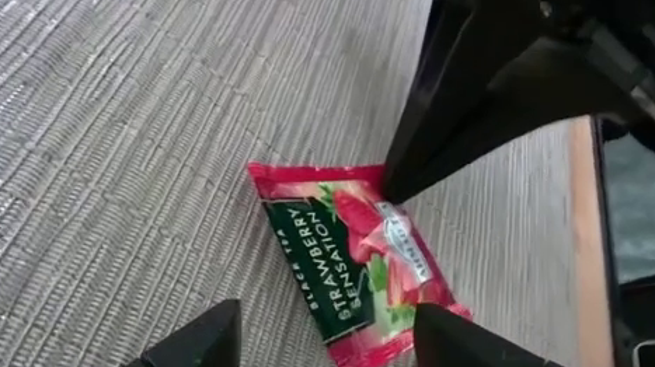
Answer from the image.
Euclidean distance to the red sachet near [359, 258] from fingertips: 1.8in
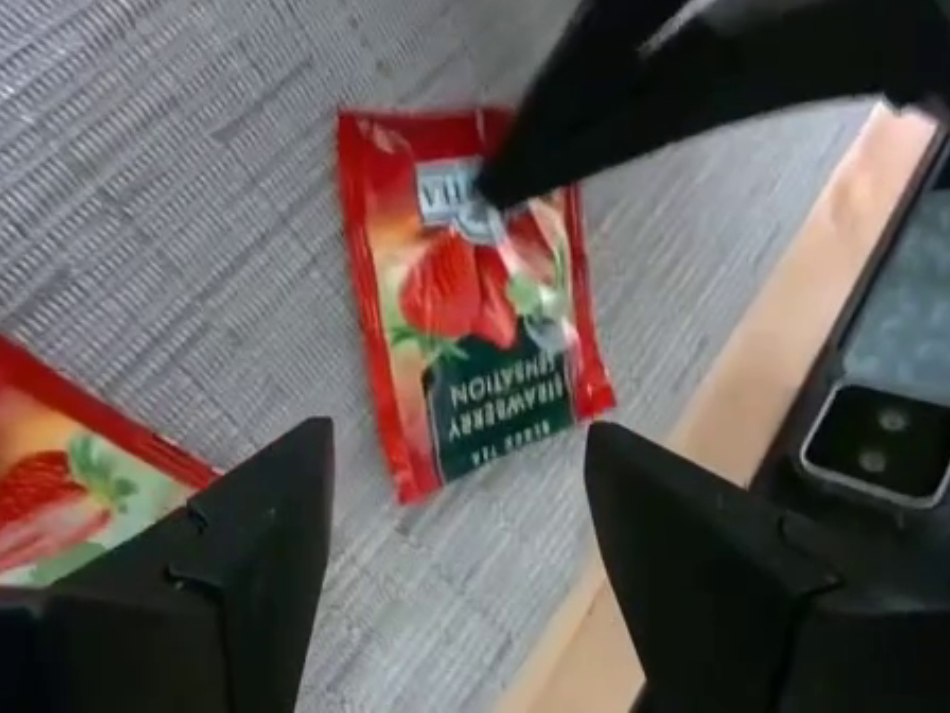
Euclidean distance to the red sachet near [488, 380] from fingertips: 2.0in
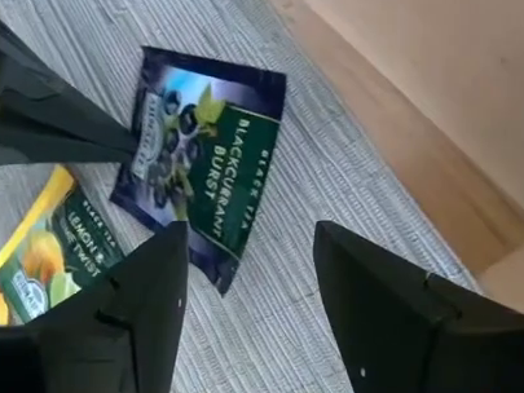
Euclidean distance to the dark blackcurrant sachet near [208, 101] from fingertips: 2.4in
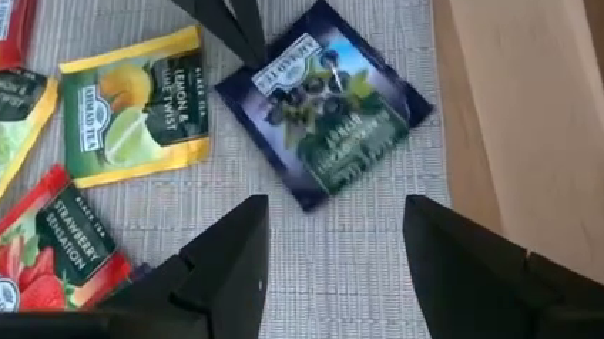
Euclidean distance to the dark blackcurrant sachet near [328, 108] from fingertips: 3.7in
